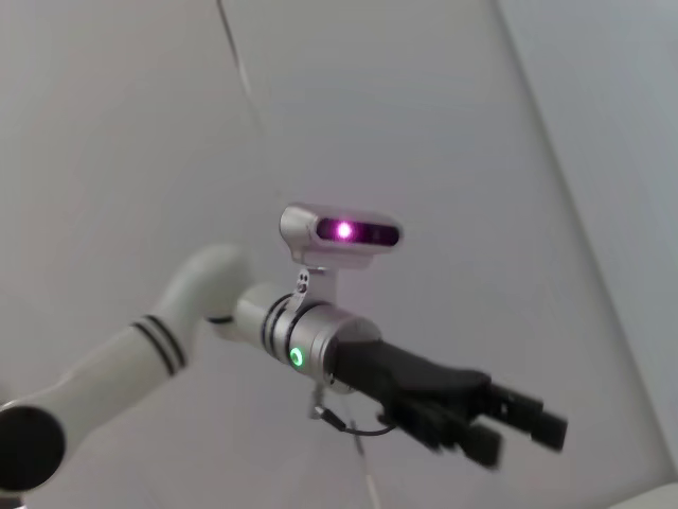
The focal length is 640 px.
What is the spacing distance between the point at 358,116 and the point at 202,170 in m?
0.22

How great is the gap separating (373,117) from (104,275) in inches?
16.26

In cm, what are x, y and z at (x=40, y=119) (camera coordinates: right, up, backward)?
(-39.4, 17.7, -83.7)

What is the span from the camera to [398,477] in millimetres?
834

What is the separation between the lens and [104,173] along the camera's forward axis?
0.84m

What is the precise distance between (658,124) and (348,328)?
450 millimetres

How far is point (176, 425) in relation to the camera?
2.661 feet

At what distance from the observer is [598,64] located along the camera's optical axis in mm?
796

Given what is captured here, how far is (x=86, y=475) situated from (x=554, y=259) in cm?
67.0

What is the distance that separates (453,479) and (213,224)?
45.9cm

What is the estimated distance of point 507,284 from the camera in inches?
34.82

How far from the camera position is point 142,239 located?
0.83m

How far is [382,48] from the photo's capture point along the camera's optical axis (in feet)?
2.95

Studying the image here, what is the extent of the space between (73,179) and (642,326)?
2.486 feet

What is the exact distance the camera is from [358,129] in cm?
88.4

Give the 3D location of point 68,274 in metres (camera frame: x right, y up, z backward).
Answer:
(-0.351, -0.022, -0.817)

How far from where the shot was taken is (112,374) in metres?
0.54

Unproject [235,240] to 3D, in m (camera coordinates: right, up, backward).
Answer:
(-0.146, 0.021, -0.847)
